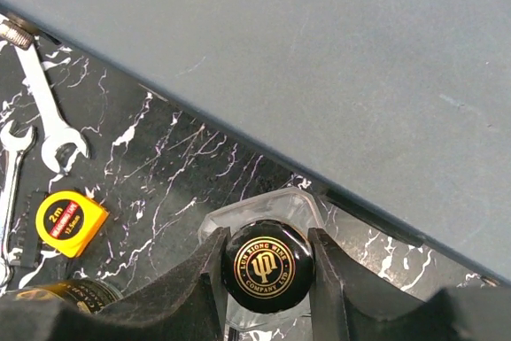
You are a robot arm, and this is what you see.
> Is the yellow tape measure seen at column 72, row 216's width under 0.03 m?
no
